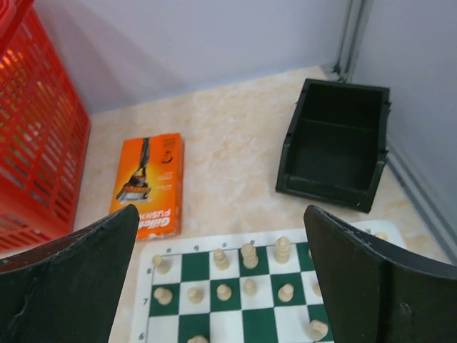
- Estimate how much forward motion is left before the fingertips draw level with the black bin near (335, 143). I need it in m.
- 0.236 meters
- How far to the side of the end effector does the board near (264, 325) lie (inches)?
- 1.7 inches to the right
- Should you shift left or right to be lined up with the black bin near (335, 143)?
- Right
